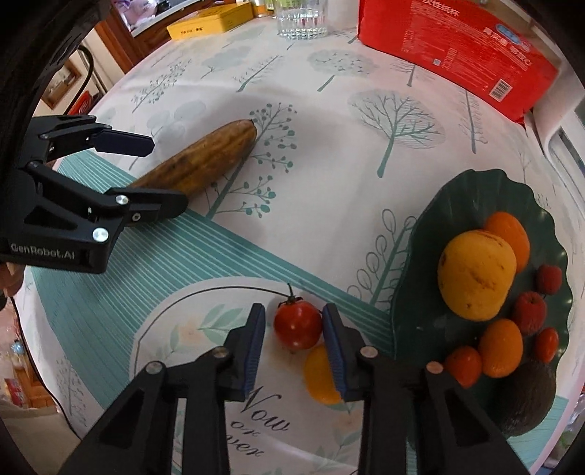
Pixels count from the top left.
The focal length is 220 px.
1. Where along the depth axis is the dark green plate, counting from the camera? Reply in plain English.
Depth: 11.1 cm.
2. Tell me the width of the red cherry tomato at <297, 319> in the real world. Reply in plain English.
2.8 cm wide.
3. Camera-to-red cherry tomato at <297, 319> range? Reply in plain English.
About 11.3 cm.
